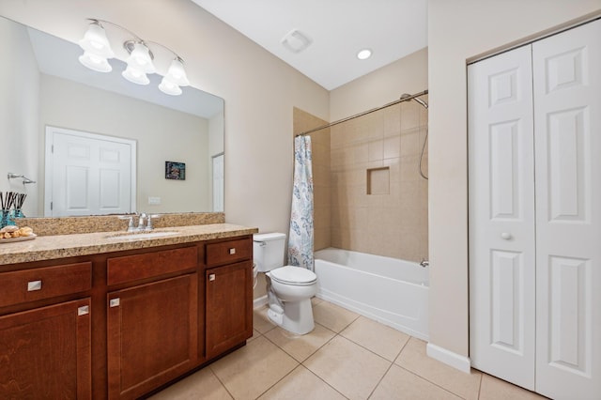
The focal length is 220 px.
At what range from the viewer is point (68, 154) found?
4.37 ft

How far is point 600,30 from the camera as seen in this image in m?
1.09

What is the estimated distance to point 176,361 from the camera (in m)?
1.23

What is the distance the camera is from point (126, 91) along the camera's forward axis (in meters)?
1.54

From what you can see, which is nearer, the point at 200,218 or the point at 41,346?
the point at 41,346

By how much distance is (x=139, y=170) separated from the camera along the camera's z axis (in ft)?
5.24

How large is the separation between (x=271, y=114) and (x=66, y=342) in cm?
221

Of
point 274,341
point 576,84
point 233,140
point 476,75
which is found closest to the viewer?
point 576,84

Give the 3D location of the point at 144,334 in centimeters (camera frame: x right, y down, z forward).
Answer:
(-80, 69, 112)

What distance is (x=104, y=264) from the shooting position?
1019 mm

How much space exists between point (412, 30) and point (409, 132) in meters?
0.93

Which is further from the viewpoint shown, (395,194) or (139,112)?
(395,194)

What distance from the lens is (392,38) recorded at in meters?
2.15

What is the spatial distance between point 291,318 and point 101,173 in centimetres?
174

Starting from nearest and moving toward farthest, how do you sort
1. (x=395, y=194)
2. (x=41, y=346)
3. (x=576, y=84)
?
(x=41, y=346)
(x=576, y=84)
(x=395, y=194)

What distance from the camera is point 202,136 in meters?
1.90

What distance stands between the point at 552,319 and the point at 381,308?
1.05m

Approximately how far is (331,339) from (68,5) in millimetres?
2844

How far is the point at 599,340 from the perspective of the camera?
42.8 inches

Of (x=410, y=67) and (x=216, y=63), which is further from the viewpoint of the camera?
(x=410, y=67)

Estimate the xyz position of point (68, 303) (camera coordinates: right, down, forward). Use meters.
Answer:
(-0.99, 0.44, 0.93)

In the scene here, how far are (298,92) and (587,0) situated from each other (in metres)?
2.17

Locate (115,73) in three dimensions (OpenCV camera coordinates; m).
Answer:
(-1.25, -0.86, 1.49)
